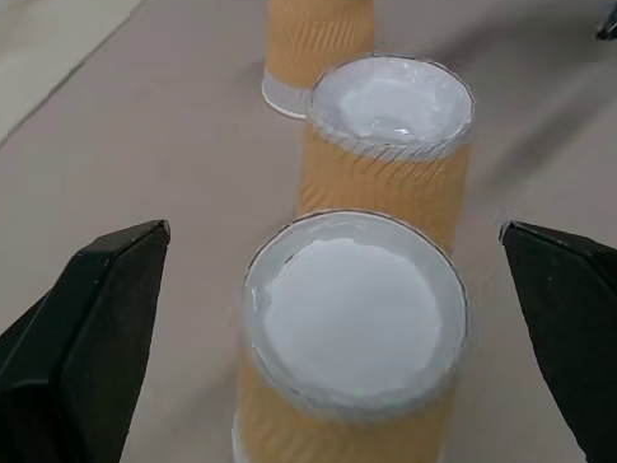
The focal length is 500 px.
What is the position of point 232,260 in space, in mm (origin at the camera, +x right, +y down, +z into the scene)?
(-33, 12, 218)

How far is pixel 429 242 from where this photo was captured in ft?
0.412

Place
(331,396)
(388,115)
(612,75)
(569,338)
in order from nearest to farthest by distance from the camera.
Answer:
(569,338)
(331,396)
(388,115)
(612,75)

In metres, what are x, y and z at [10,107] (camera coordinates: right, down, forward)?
(-0.183, -0.076, 0.296)

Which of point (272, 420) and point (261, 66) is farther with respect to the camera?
point (261, 66)

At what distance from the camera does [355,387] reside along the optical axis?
4.21 inches

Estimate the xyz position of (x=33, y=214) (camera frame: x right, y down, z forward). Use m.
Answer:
(-0.134, -0.008, 0.238)

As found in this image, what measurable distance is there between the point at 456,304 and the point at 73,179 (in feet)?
0.692

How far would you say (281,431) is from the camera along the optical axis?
12.2 centimetres

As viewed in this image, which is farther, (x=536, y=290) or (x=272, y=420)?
(x=272, y=420)

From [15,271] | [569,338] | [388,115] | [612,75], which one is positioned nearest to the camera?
[569,338]

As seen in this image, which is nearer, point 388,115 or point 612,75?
point 388,115

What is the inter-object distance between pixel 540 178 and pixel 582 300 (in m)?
0.186

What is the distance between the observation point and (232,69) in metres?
0.315

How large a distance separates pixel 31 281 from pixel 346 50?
188 millimetres

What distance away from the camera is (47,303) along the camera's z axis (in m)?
0.067

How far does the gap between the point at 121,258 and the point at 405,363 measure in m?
0.064

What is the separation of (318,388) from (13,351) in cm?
6.3

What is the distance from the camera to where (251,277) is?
4.82 inches

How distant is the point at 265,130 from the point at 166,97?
0.233 ft

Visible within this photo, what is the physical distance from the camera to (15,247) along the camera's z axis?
0.225m

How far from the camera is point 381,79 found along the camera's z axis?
0.568 feet

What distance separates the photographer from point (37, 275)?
0.705 feet
